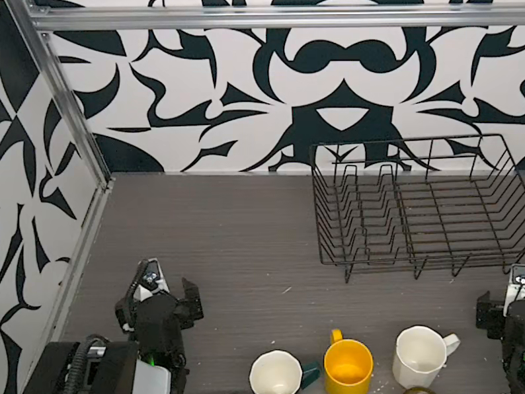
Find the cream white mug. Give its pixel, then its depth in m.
(420, 352), 0.888 m
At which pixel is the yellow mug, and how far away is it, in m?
(348, 366), 0.902 m
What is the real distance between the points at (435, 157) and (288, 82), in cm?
38.0
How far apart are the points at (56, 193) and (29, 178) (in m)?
0.11
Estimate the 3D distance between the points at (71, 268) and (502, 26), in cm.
105.3
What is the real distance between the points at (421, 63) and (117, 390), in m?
0.86
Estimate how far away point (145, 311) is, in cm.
73.5
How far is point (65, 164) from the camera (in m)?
1.13
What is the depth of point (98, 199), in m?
1.26
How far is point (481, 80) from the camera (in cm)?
108.7
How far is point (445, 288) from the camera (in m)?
1.04
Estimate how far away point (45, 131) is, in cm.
104.2
